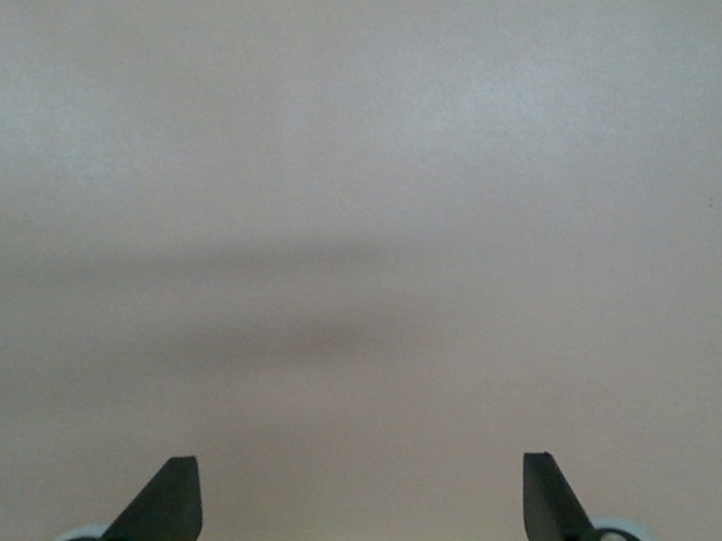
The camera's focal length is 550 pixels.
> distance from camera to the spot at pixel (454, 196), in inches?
23.8 in
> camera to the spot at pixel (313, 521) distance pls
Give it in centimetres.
69.0 cm
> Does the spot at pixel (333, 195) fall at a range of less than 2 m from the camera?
Yes
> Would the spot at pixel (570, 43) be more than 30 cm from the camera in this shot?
Yes
